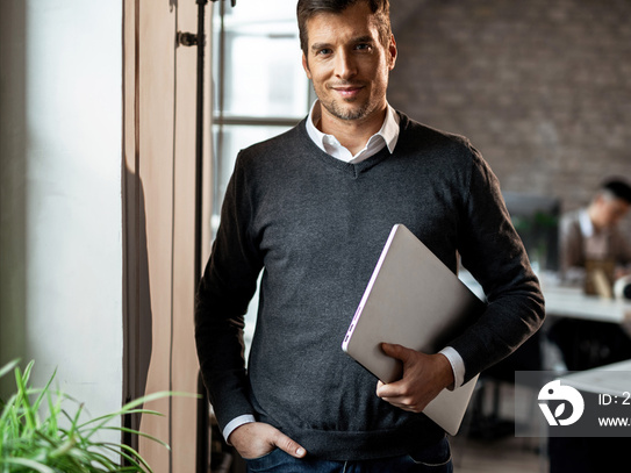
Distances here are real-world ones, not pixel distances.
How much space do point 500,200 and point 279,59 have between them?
146 cm

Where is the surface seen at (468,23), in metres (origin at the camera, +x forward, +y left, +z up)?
(5.72, -1.13, 1.56)

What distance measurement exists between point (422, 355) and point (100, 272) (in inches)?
23.4

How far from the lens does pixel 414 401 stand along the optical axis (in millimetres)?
1323

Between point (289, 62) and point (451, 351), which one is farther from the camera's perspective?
point (289, 62)

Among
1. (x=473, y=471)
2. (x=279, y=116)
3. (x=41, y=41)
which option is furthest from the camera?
(x=473, y=471)

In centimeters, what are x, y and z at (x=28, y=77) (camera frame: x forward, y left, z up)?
(139, 51, 28)

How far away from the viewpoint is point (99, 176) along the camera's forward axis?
1401mm

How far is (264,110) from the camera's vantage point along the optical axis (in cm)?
276

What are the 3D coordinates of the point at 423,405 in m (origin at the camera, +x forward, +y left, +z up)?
(1.35, -0.19, -0.29)

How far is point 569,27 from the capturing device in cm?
583

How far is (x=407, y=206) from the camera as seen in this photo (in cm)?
142

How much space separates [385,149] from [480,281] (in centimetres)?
32

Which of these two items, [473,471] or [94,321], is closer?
[94,321]

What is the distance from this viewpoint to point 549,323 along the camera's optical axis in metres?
5.00

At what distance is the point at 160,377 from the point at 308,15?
0.86 metres

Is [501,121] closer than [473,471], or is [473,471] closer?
[473,471]

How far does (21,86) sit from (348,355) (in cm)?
74

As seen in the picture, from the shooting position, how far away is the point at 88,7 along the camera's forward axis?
137cm

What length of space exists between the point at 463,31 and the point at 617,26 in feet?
4.03

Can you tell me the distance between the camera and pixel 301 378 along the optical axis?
1428 millimetres

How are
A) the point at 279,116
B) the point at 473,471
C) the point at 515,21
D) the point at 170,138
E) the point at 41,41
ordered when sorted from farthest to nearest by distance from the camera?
the point at 515,21, the point at 473,471, the point at 279,116, the point at 170,138, the point at 41,41

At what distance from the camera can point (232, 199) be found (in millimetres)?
1539
